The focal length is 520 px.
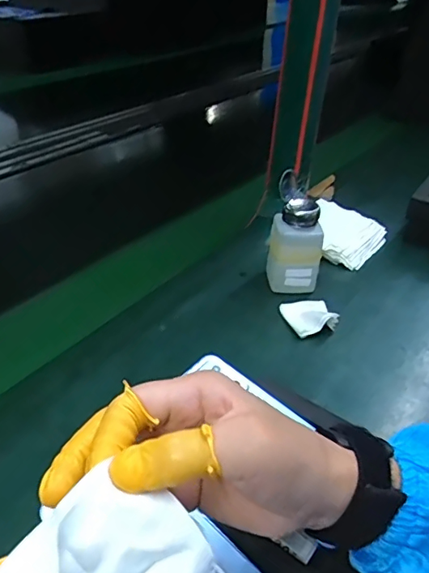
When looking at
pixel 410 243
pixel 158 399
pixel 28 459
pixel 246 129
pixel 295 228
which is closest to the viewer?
pixel 158 399

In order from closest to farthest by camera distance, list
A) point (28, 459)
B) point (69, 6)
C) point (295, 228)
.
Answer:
point (28, 459) → point (295, 228) → point (69, 6)

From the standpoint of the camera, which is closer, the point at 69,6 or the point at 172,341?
the point at 172,341

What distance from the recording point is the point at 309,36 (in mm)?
571

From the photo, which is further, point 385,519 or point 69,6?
point 69,6

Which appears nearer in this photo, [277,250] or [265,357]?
[265,357]

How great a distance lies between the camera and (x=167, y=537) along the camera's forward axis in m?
0.216

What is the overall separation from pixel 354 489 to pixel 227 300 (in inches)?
13.58

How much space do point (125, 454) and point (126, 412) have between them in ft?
0.081

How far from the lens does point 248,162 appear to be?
183.7 centimetres

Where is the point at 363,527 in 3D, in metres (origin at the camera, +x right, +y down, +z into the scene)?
(0.074, 0.120, 0.252)

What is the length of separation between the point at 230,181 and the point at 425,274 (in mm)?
1346

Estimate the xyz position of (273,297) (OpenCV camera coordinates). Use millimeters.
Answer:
(66, 13, 581)

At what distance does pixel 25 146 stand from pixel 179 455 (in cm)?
82.1

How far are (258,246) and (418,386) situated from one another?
261mm

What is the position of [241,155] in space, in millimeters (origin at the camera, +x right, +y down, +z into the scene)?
(95, -460, 1831)

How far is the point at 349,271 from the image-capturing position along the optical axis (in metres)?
0.634

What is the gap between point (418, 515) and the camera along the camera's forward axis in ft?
0.833

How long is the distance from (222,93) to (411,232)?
112.5cm

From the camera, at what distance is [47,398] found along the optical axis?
439 millimetres

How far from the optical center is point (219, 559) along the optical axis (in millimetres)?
314

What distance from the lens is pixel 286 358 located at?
1.648 feet

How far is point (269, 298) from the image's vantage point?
0.580 m
